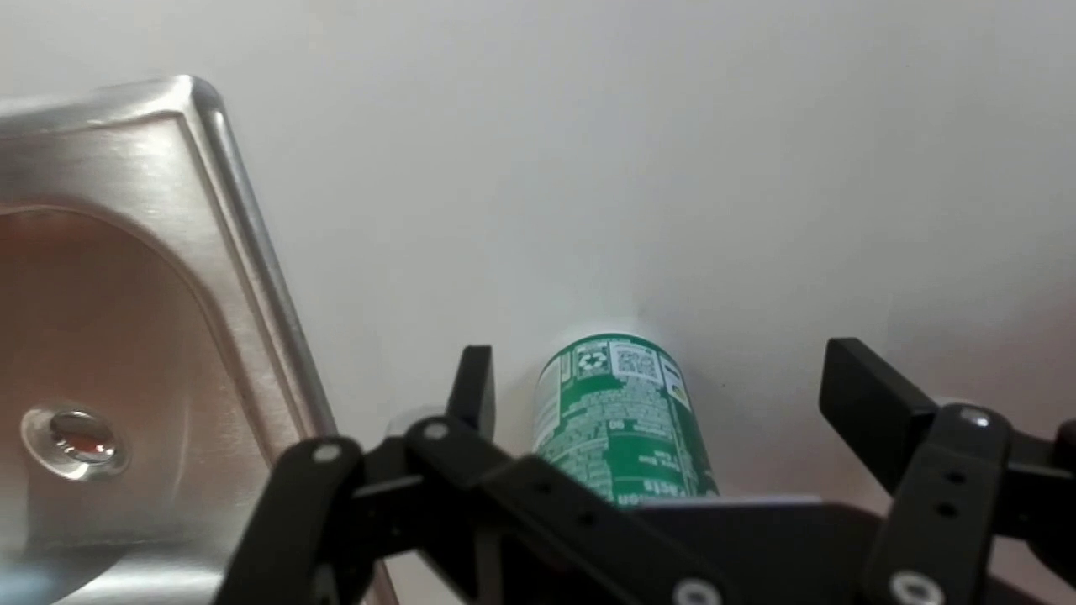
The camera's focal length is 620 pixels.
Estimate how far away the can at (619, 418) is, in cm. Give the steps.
True size ~ 5.2 cm
Edge pixels: (533, 427), (693, 411)
Size in pixels = sqrt((693 - 533)**2 + (427 - 411)**2) = 161 px
Depth = focal length * true size / size in pixels = 620 * 5.2 / 161 = 20.0 cm
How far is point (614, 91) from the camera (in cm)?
18.9
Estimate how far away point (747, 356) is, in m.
0.232
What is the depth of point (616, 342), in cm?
21.9
